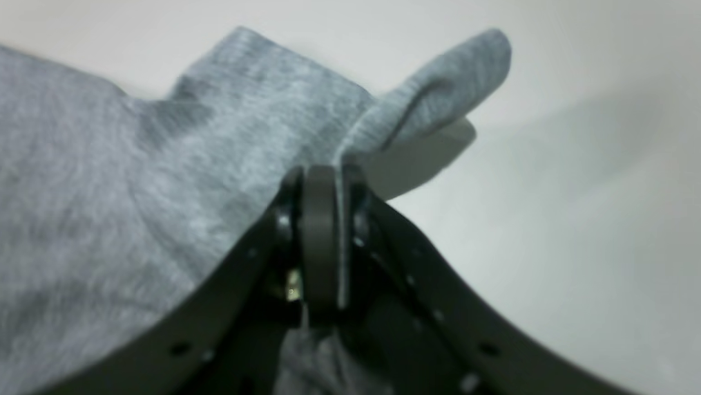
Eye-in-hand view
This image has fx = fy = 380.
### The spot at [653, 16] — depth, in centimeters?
16.1 centimeters

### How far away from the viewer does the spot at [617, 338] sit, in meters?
0.133 meters

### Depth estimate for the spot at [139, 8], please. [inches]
7.2 inches

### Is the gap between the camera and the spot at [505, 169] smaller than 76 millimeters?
no

